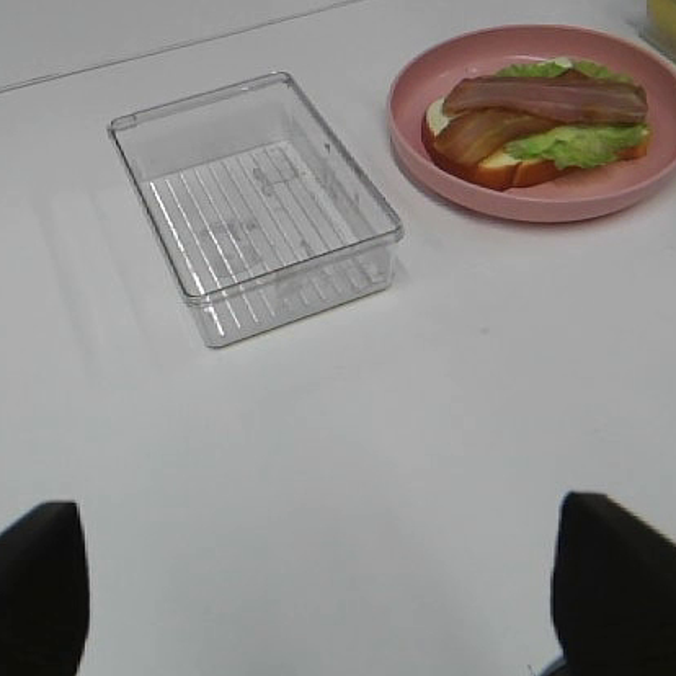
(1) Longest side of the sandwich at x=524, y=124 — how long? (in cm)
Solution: It comes to about 15.2 centimeters.
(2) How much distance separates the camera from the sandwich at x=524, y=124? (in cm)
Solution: The depth is 54.2 centimeters.
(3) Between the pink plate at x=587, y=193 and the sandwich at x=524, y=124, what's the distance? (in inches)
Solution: Estimated: 2.4 inches.
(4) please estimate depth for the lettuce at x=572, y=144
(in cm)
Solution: Roughly 53.7 centimeters from the viewpoint.
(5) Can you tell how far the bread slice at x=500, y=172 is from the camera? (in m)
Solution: 0.533 meters or so.
